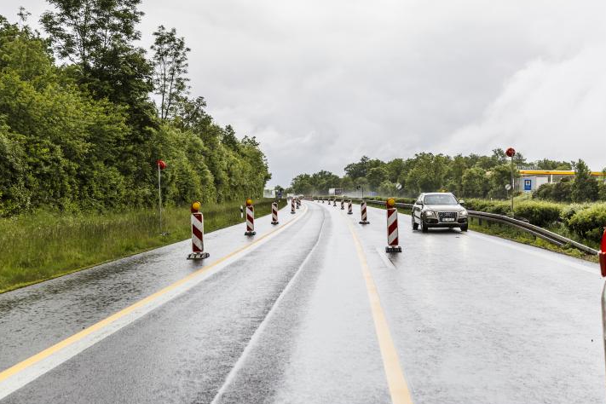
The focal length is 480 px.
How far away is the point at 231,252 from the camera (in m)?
13.2

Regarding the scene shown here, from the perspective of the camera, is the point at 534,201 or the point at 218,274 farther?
the point at 534,201

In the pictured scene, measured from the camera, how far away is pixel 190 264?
11.0m

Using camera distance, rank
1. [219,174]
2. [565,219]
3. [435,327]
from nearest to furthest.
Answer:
[435,327] → [565,219] → [219,174]

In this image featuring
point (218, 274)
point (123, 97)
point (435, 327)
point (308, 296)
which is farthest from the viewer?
point (123, 97)

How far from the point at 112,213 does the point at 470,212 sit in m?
17.5

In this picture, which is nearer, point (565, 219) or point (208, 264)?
point (208, 264)

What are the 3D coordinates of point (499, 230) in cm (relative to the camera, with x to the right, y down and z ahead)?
(777, 114, 1869)

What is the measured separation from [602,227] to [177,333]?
39.2ft

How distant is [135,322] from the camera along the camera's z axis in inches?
232

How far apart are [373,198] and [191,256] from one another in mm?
65092

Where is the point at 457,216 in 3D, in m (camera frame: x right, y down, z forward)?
(6.22, 0.61, 19.05)

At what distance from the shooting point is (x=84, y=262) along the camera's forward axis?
1140cm

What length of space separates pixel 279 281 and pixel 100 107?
64.2 ft

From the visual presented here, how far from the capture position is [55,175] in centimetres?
1963

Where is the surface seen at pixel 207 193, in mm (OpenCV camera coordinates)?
(-9480, -876, 47482)

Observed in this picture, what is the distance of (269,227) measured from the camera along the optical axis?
23.3m

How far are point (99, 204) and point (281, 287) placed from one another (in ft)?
60.1

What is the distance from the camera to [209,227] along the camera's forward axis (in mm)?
23863

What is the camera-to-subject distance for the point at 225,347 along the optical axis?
4.85 metres

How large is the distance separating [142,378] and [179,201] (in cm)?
3588

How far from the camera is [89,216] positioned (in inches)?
841
